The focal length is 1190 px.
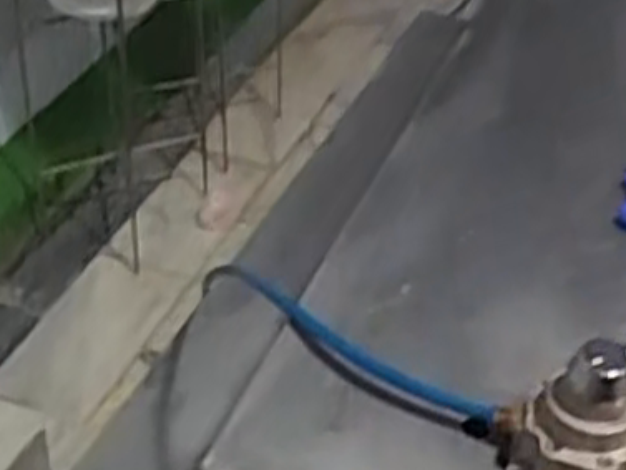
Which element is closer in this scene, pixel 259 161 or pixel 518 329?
pixel 518 329

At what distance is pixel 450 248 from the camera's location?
77.6cm

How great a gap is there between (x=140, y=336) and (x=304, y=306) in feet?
5.113

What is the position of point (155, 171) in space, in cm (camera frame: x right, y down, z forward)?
(-35.0, -14.0, 262.7)

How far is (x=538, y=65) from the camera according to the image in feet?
3.375

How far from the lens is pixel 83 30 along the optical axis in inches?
85.45

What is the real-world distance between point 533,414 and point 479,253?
18.2 centimetres

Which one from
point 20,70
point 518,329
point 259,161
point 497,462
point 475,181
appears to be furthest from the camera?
point 259,161

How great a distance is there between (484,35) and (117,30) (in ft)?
4.366

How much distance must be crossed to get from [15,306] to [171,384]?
1318 mm

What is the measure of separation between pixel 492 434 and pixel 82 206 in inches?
76.34

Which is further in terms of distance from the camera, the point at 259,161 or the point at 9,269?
the point at 259,161

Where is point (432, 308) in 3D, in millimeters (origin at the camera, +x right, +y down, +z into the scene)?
(73, 45, 733)

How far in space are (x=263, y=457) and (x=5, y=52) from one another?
5.127 feet

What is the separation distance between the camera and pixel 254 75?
2.870m

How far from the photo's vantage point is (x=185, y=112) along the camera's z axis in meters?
2.698

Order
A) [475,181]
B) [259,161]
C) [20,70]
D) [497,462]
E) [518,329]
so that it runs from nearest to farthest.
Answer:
[497,462], [518,329], [475,181], [20,70], [259,161]

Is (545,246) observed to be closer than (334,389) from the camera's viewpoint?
No

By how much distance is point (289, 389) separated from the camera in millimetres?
695

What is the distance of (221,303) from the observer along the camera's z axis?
1.049 metres

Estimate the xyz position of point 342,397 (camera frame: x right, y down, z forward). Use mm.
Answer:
(17, 93, 684)

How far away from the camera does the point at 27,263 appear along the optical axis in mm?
2337

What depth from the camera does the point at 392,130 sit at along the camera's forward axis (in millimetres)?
1367
